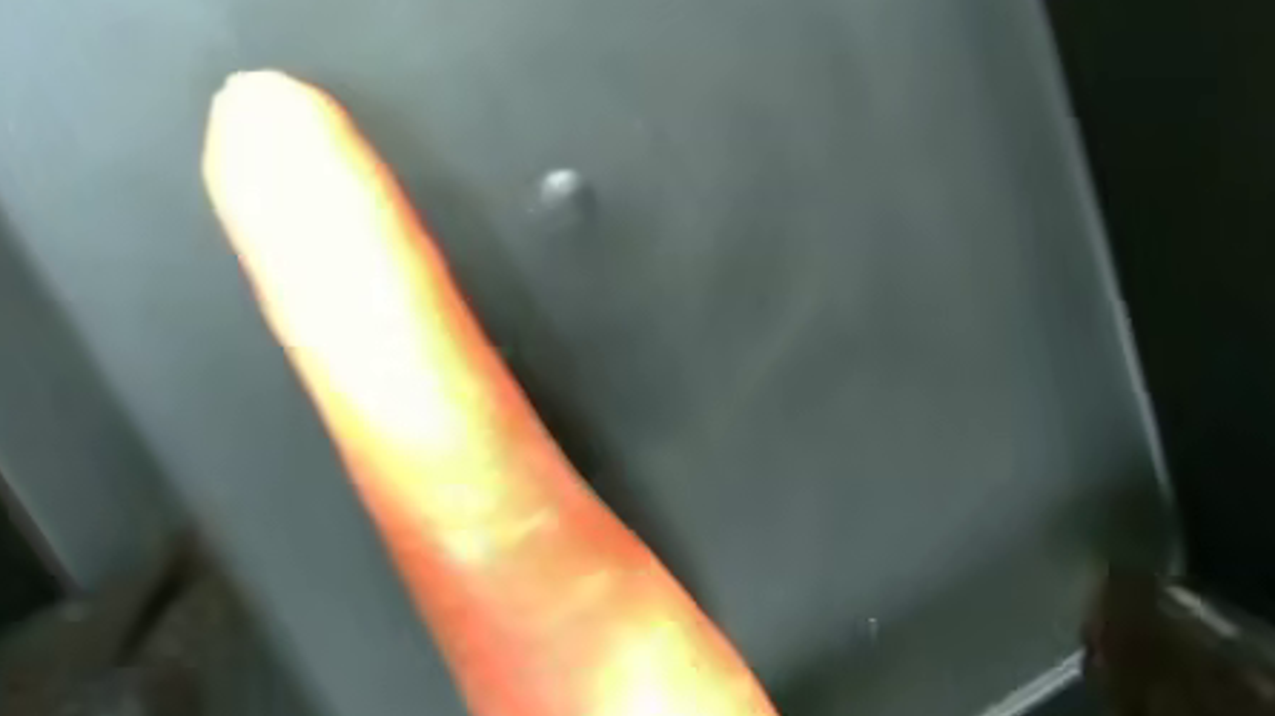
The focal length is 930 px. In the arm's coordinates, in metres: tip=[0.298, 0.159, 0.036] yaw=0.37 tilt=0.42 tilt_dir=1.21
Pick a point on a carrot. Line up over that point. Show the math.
Carrot: pixel (608, 685)
Spot straight below the gripper: (598, 522)
Error right in the picture ≈ 0.000 m
Error up in the picture ≈ -0.019 m
Picture right, in the arm's axes = (cos(yaw), sin(yaw)) = (cos(0.37), sin(0.37)) = (0.932, 0.362)
Picture up, in the arm's axes = (-sin(yaw), cos(yaw)) = (-0.362, 0.932)
Move = error right * picture right + error up * picture up = 0.000 * (0.932, 0.362) + (-0.019) * (-0.362, 0.932) = (0.007, -0.018) m
Goal = tip + move = (0.298, 0.159) + (0.007, -0.018) = (0.305, 0.141) m
Length of the move = sqrt(0.007^2 + (-0.018)^2) = 0.019 m
Lined up before the move (within 0.02 m)? 0.019 < 0.02, so yes
